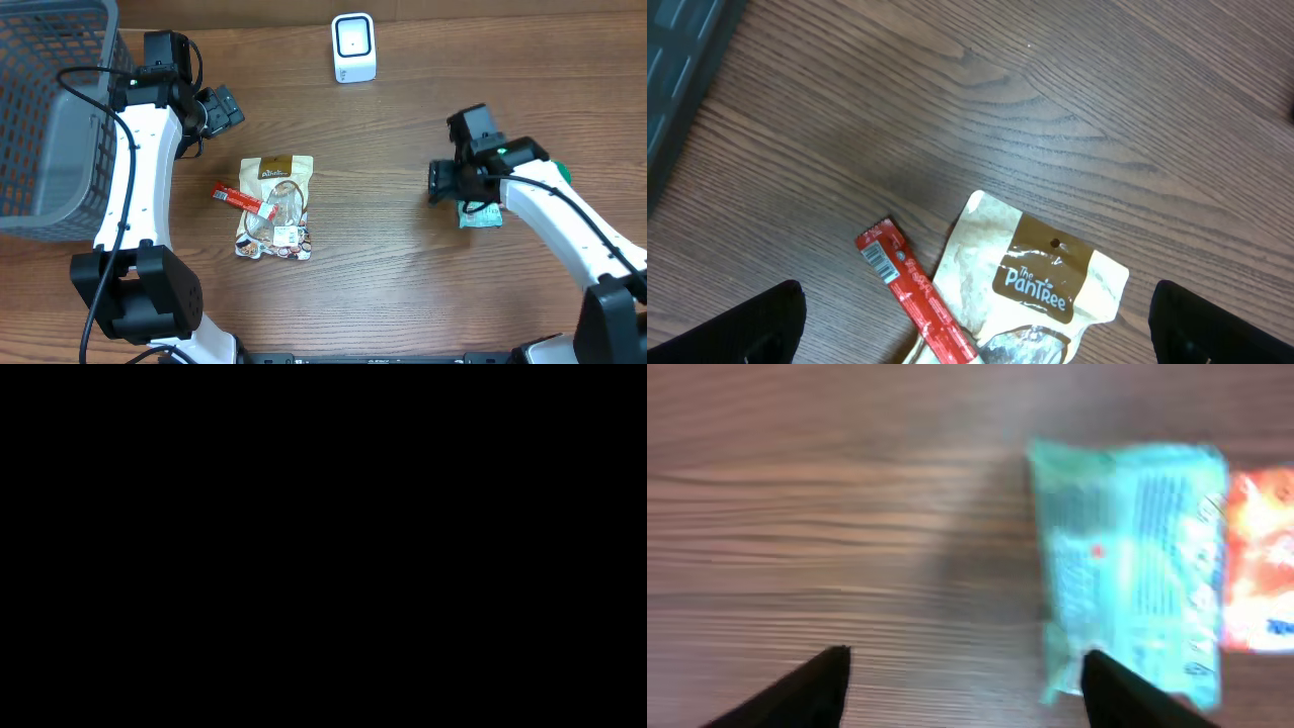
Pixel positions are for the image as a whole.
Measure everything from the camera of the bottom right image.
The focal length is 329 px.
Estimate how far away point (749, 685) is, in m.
0.195
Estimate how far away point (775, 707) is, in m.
0.061
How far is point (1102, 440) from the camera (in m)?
0.147
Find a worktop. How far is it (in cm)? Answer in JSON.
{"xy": [829, 495], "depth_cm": 16.6}
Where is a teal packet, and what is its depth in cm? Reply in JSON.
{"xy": [1130, 566], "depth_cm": 13.5}
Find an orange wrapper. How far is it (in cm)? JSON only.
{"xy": [1259, 556], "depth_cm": 12.7}
